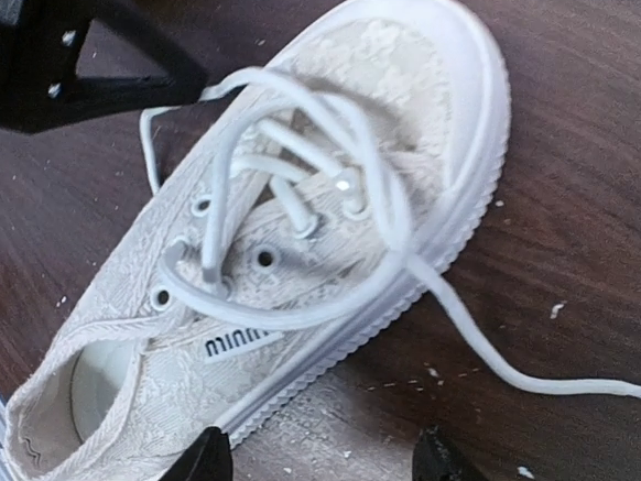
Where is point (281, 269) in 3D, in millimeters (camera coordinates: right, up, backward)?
(-11, -8, -104)

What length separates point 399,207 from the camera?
3.66 inches

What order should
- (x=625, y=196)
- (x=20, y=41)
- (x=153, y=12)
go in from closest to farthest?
(x=20, y=41)
(x=625, y=196)
(x=153, y=12)

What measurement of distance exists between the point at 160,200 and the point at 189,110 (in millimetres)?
101

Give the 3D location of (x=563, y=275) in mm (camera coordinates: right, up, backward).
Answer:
(97, -14, -128)

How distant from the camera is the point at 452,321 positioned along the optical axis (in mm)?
137

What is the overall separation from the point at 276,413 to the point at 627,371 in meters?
0.152

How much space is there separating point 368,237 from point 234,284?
0.129 ft

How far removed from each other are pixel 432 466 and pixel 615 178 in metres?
0.139

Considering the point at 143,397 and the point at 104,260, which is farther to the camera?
the point at 104,260

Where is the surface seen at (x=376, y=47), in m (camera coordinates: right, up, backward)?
(0.019, 0.065, -0.113)

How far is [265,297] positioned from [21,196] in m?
0.269

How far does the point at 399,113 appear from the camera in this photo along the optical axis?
110 millimetres

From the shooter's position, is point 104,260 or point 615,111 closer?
point 615,111

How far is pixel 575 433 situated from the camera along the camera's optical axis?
0.373 ft

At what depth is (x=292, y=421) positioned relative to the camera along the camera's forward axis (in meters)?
0.147

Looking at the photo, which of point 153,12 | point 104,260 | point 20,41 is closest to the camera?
point 20,41

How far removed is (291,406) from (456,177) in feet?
0.371

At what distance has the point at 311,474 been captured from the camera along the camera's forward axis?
0.462 ft

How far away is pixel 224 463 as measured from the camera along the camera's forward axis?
0.089m

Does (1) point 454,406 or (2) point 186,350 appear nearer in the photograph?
(2) point 186,350

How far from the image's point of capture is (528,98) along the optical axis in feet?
0.467

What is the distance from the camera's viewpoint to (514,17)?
150 mm
